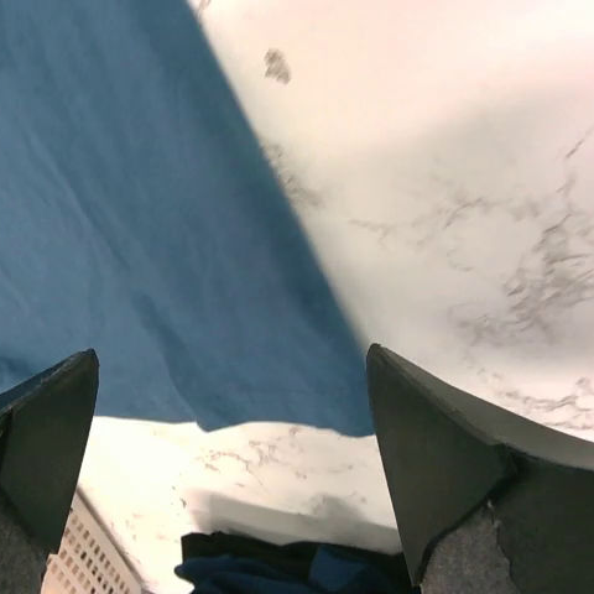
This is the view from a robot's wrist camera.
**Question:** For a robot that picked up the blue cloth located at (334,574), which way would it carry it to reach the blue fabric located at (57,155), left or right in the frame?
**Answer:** Left.

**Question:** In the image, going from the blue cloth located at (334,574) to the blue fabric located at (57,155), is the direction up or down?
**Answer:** Up.

